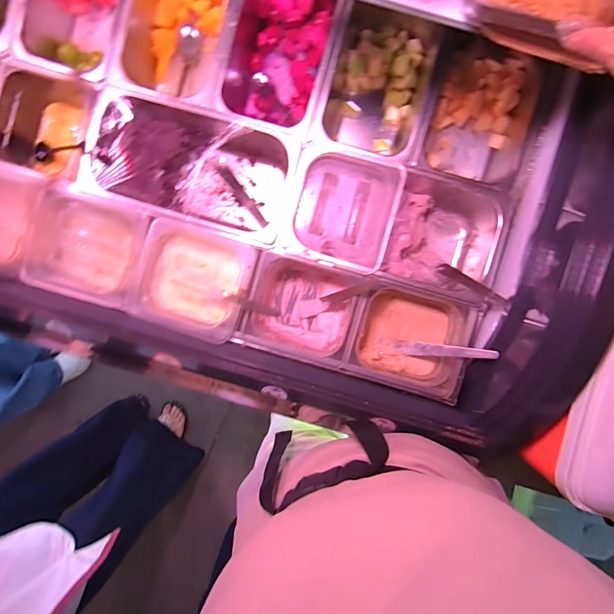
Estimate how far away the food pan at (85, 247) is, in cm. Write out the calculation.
Opposite edges: (33, 231), (137, 261)
True span ≈ 17.8 cm
Span in pixels = √((137 - 33)² + (261 - 231)²) = 108 px
Focal length ≈ 380 px
Depth = focal length × true span / span in pixels = 380 × 17.8 / 108 = 62.6 cm
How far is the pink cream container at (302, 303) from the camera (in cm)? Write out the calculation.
Opposite edges: (249, 298), (350, 329)
True span ≈ 17.8 cm
Span in pixels = √((350 - 249)² + (329 - 298)²) = 106 px
Depth = focal length × true span / span in pixels = 380 × 17.8 / 106 = 63.8 cm
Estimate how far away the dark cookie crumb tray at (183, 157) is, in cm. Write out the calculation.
Opposite edges: (86, 134), (283, 195)
True span ≈ 34.6 cm
Span in pixels = √((283 - 86)² + (195 - 134)²) = 206 px
Depth = focal length × true span / span in pixels = 380 × 34.6 / 206 = 63.8 cm
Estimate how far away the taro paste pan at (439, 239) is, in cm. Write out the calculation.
Opposite edges: (456, 180), (424, 286)
True span ≈ 18.3 cm
Span in pixels = √((456 - 424)² + (286 - 180)²) = 111 px
Depth = focal length × true span / span in pixels = 380 × 18.3 / 111 = 62.6 cm
